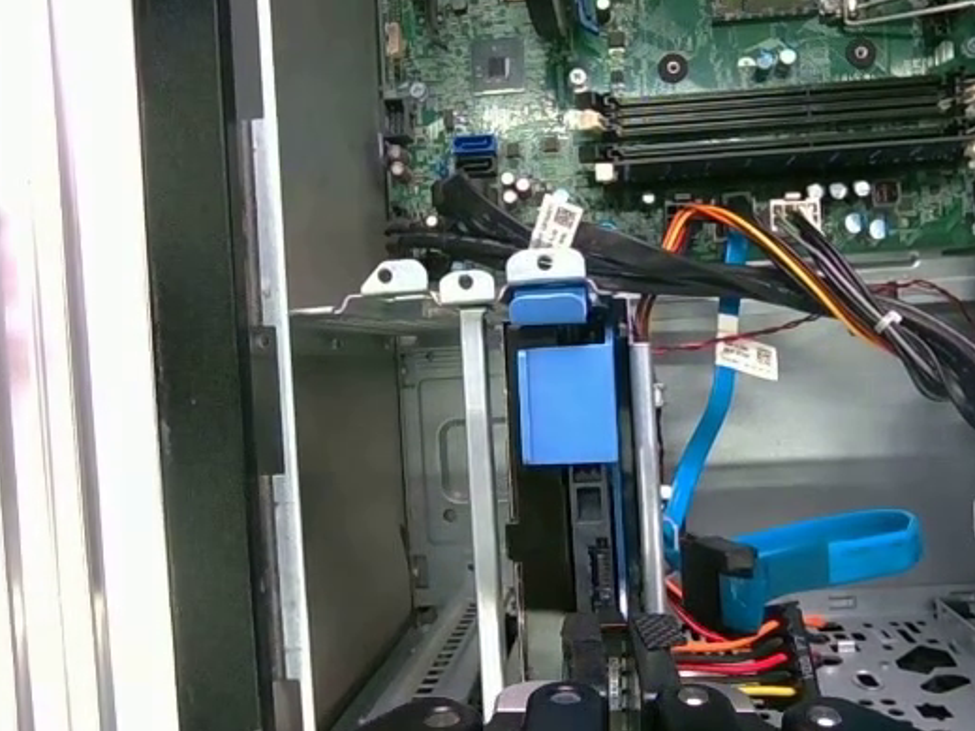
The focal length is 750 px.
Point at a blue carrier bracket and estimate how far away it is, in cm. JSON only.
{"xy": [733, 577], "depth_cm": 18.3}
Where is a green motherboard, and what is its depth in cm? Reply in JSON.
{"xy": [692, 2], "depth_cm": 30.2}
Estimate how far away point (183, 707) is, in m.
0.155
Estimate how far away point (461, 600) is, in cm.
31.5
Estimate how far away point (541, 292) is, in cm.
16.5
